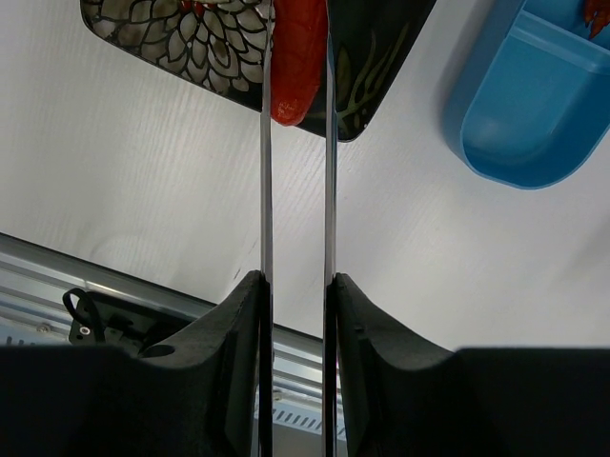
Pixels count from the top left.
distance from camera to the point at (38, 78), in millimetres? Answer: 258
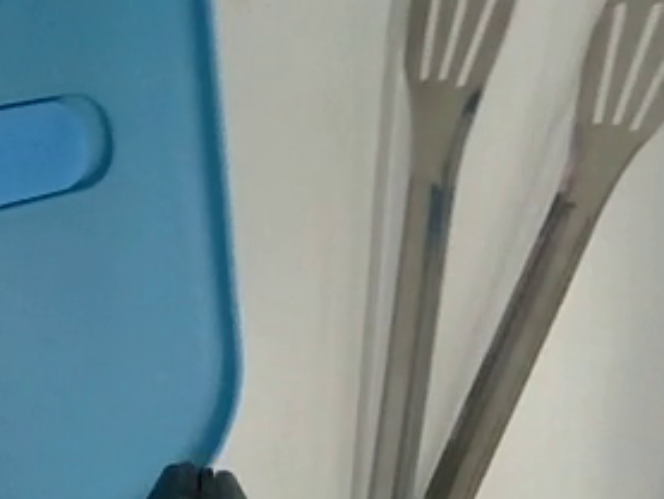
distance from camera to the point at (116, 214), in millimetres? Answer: 201
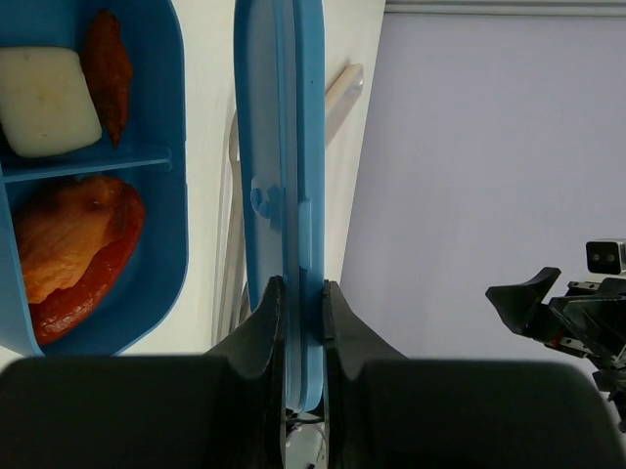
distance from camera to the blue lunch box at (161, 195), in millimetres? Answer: 231
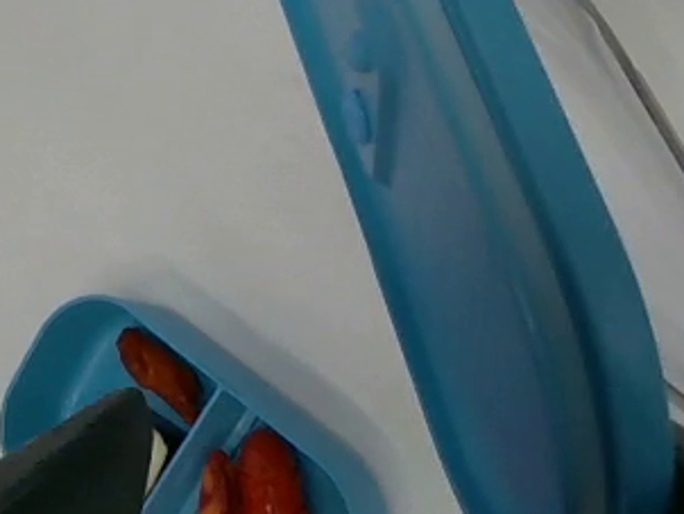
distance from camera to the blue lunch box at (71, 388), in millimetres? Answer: 444
